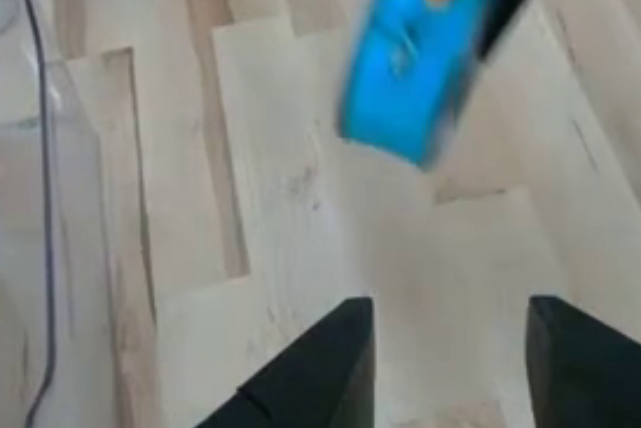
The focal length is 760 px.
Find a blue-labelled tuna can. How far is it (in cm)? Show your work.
Position in the image: (433, 1)
Edges: (368, 19), (475, 55)
Size in pixels = sqrt((475 - 368)^2 + (55 - 19)^2) = 113 px
Physical size: about 3.3 cm
Depth = focal length * physical size / size in pixels = 760 * 3.3 / 113 = 22.2 cm
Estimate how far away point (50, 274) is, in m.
0.342
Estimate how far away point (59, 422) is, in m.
0.306
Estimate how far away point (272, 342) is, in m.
0.319
